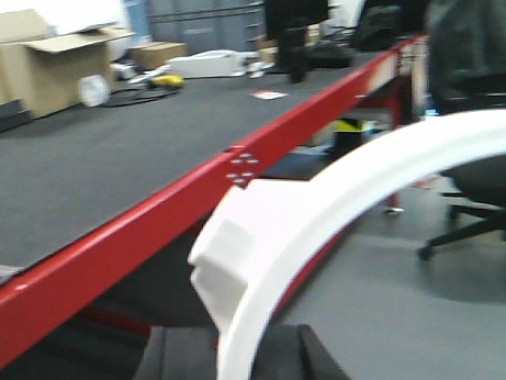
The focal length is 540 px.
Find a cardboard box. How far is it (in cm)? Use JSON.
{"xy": [34, 67], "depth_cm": 173.7}
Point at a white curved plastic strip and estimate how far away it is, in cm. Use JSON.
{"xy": [266, 228], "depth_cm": 10.9}
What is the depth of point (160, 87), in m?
2.05
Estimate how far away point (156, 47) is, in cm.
237.2
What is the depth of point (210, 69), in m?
2.15
